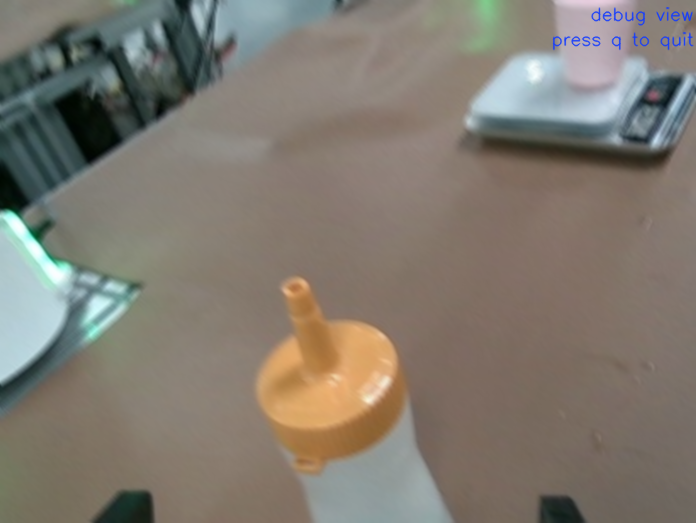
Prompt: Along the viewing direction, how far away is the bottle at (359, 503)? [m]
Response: Estimated at 0.252 metres.

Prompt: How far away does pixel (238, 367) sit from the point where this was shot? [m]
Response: Pixel (238, 367) sits about 0.487 metres away.

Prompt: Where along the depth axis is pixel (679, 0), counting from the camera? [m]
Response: The camera is 0.842 metres from pixel (679, 0).

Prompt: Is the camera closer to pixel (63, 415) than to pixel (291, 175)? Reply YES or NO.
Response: YES.

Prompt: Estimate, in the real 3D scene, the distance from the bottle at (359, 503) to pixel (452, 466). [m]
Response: ~0.141 metres

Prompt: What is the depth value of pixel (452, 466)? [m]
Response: About 0.379 metres from the camera.

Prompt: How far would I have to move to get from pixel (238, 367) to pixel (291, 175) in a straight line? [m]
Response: Straight line: 0.269 metres.

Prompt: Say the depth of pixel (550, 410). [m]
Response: It's roughly 0.391 metres from the lens.

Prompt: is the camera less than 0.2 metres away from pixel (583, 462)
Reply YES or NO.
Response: NO.

